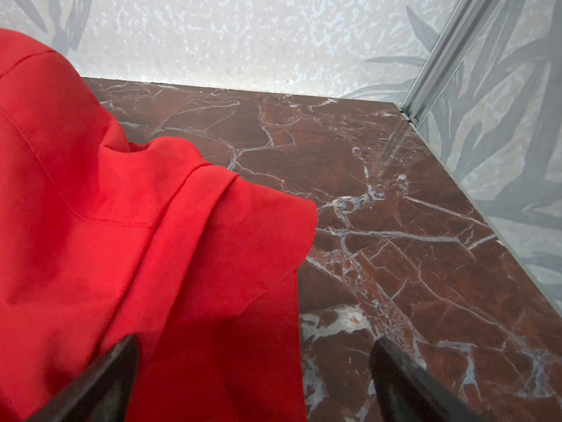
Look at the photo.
### Say the depth of the surface at column 89, row 330. Answer in inches.
roughly 3.1 inches

### Please report the distance between the lens and the jacket at column 68, row 237. Answer in inches.
roughly 3.7 inches

### I'm trying to figure out how much farther back the surface at column 227, row 34 is than the surface at column 75, row 268. Any idea? Answer in inches.
roughly 10.6 inches

